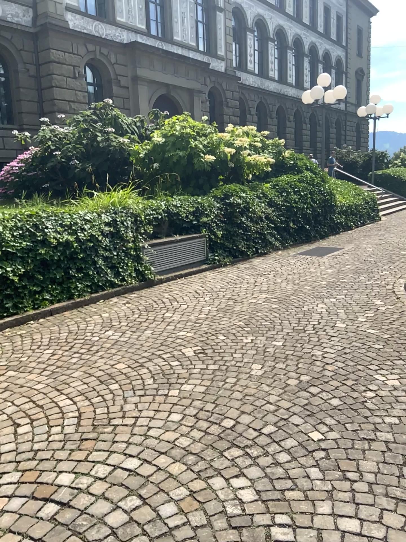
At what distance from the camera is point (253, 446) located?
261 centimetres

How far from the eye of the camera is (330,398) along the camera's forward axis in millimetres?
3117

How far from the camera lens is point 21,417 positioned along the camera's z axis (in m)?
2.97

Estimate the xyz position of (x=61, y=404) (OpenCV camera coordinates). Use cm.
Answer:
(-99, 97, 315)

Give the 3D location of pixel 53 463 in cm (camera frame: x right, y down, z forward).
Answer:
(-82, 109, 247)

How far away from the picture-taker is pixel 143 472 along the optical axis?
2.39 meters

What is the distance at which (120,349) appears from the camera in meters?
4.31

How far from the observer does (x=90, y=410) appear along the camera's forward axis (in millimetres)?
3049

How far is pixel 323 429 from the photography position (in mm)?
2736

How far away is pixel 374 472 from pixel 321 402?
74cm

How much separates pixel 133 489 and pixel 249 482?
591 millimetres

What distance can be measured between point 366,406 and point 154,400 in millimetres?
1441

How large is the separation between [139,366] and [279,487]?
1844 mm

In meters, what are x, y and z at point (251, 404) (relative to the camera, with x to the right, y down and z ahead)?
(0.34, 0.96, 3.09)

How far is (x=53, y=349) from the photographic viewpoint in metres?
4.38

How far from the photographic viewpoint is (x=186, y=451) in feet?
8.46
